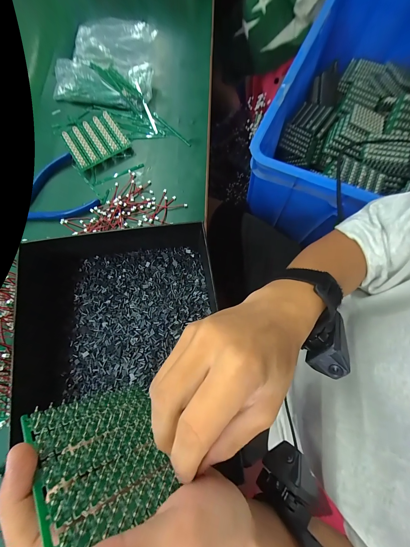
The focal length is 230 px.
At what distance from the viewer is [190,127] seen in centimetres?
37.1

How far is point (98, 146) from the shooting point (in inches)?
13.89

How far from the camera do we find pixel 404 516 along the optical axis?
17.9 centimetres

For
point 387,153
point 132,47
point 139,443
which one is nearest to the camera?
point 139,443

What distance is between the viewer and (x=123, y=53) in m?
0.390

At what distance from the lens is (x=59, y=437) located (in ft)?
0.447

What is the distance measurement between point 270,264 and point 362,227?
24.0 cm

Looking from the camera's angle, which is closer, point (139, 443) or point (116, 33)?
point (139, 443)

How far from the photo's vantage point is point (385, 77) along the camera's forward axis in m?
0.597

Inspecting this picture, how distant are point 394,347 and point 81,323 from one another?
0.323 m

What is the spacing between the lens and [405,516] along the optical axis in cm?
17.9

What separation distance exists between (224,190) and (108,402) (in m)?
0.650

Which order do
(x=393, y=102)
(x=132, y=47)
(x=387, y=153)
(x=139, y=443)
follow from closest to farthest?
(x=139, y=443), (x=132, y=47), (x=387, y=153), (x=393, y=102)

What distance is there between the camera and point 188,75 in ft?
1.359

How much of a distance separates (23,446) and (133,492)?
0.063m

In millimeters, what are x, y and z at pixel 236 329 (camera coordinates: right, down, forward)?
(18, 32, 129)

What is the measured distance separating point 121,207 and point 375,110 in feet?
2.351

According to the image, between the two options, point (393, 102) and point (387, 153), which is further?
point (393, 102)

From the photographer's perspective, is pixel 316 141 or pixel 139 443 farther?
pixel 316 141

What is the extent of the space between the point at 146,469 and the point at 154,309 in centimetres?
14.1

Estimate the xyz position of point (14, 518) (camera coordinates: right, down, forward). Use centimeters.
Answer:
(-8.7, 11.1, 10.3)

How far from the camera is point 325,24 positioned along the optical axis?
1.689ft

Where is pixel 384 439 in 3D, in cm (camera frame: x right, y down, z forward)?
(17.4, 16.1, 21.8)
